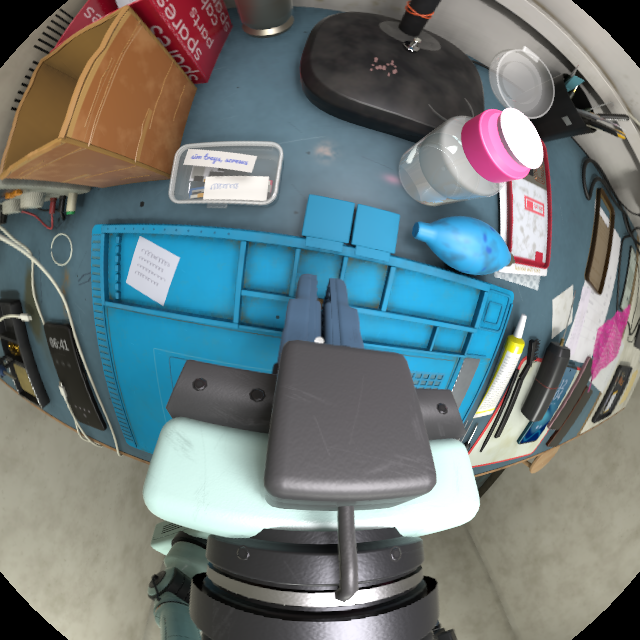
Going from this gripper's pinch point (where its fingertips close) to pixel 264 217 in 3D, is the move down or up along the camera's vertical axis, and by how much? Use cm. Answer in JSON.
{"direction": "up", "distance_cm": 6.5}

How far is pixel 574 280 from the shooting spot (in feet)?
0.696

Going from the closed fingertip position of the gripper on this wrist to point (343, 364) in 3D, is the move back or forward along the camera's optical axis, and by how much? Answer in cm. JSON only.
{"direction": "back", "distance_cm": 10.5}

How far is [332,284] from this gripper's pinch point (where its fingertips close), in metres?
0.017

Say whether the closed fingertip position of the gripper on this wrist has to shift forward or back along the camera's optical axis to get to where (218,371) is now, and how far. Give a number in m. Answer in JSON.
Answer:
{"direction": "back", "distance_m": 0.088}

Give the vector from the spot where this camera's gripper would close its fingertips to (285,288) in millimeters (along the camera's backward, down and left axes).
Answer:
(-38, -9, 27)

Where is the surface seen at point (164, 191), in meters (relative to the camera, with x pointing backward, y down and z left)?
(-0.163, -0.112, 0.135)

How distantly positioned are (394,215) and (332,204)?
5.0 cm

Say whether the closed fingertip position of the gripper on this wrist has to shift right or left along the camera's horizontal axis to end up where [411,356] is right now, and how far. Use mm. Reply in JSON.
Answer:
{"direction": "right", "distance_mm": 88}

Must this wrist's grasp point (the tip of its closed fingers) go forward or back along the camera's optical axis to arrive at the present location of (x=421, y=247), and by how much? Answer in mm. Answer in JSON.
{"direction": "forward", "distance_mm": 36}

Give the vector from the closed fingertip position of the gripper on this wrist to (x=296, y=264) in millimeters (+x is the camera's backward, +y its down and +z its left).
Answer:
(-24, -26, 17)

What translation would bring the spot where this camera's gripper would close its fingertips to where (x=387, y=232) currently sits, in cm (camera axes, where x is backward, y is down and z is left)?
(-2.1, -5.2, -5.3)

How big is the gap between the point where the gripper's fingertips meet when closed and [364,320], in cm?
6.5

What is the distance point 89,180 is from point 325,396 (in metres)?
0.245

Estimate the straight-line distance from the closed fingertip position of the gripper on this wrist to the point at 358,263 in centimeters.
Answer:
5.5

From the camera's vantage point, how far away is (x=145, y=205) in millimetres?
164

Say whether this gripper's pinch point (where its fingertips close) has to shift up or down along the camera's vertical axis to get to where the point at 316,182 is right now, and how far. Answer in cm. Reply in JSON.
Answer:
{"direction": "up", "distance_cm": 9.2}

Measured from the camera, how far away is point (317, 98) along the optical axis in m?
0.135

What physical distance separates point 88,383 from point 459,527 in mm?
3015

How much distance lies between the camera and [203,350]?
20.8cm
